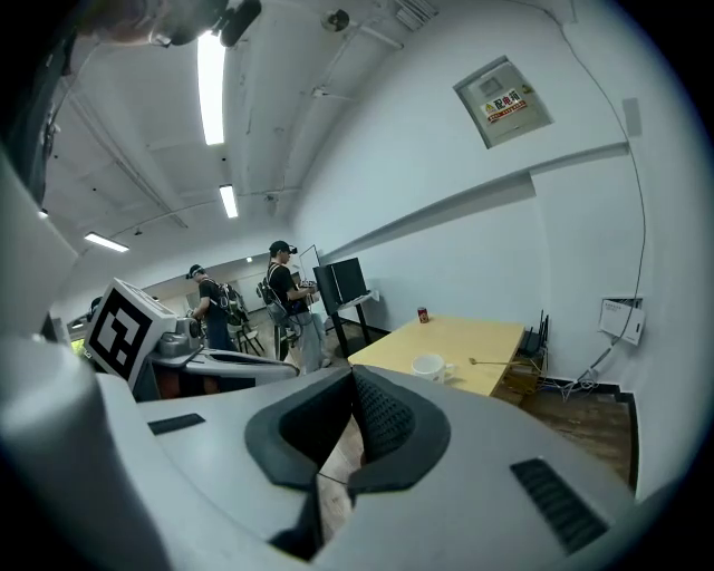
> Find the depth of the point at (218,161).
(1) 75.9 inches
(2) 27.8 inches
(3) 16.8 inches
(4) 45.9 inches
1
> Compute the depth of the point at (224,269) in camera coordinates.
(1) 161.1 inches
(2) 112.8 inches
1
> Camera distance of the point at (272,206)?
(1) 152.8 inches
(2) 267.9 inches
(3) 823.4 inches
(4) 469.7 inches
1
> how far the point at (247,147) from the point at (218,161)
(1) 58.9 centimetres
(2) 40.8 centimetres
1
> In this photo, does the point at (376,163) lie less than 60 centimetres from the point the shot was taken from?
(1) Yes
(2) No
2
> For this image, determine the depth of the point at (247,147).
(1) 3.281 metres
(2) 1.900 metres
2
